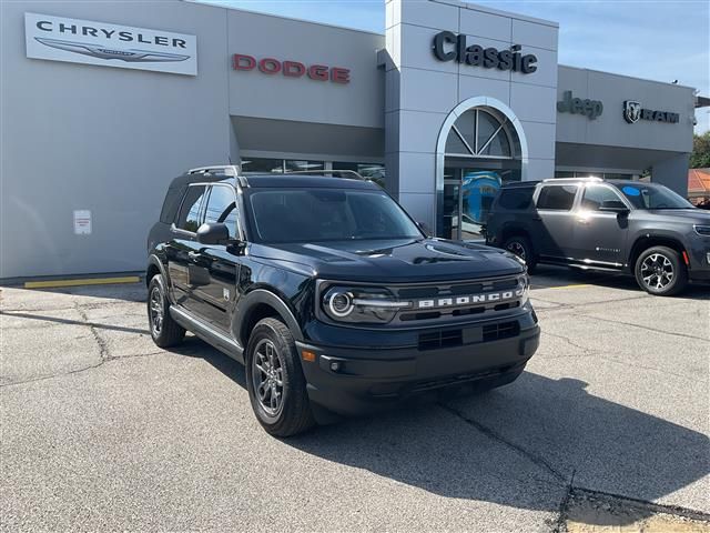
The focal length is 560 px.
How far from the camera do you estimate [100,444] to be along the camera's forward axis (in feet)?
12.8

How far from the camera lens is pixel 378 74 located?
15977mm

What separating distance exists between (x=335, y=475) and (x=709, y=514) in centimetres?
208

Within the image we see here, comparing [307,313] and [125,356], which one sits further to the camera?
[125,356]

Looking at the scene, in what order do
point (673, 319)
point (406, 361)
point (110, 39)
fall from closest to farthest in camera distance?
point (406, 361) → point (673, 319) → point (110, 39)

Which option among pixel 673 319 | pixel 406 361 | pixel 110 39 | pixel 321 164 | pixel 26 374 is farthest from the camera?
pixel 321 164

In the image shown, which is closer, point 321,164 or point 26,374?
point 26,374

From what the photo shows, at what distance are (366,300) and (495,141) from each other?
1519cm

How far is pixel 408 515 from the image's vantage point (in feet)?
9.89

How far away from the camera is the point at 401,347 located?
11.4ft

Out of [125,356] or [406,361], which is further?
[125,356]

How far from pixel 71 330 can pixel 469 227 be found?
13.0 metres

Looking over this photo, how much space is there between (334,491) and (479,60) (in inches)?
605

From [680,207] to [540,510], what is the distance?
890cm

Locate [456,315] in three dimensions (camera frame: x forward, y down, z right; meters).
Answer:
(3.73, 0.33, 0.67)

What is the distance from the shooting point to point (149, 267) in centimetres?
675

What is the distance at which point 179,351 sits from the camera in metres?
6.30

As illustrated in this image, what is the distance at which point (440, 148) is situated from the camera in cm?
1590

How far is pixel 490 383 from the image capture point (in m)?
3.95

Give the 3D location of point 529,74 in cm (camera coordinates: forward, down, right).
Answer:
(1736, -592, 540)

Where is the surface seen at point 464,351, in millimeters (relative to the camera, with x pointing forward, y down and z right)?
(3617, 547, 704)

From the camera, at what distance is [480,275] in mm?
3844

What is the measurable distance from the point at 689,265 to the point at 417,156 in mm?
8094
